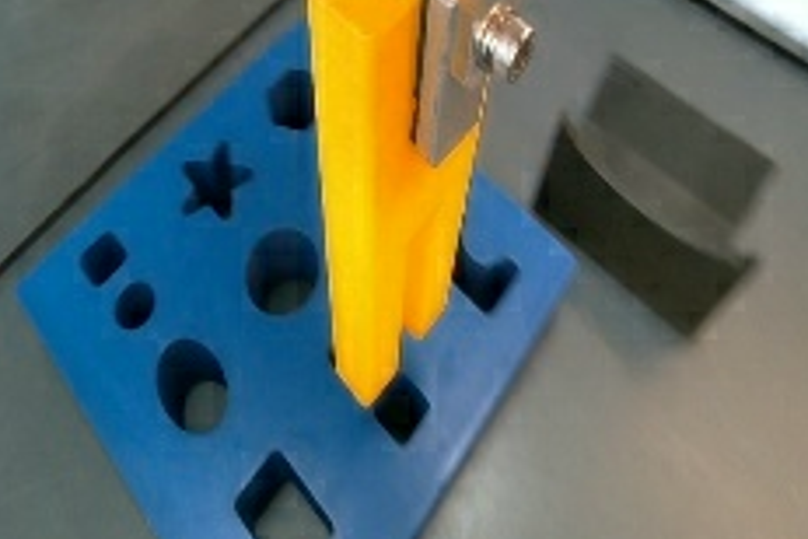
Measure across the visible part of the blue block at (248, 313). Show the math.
True size: about 22.7 cm
Endpoints: (117, 195), (442, 487)
Size in pixels = sqrt((442 - 117)^2 + (487 - 195)^2) = 437 px
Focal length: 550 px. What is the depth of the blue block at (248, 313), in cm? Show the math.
Distance from the camera = focal length * true size / size in pixels = 550 * 22.7 / 437 = 28.6 cm
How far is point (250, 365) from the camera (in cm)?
28.7
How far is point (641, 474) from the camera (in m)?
0.310
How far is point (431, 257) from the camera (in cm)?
20.6
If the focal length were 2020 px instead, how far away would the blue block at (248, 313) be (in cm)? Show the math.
Distance from the camera = focal length * true size / size in pixels = 2020 * 22.7 / 437 = 104.9 cm
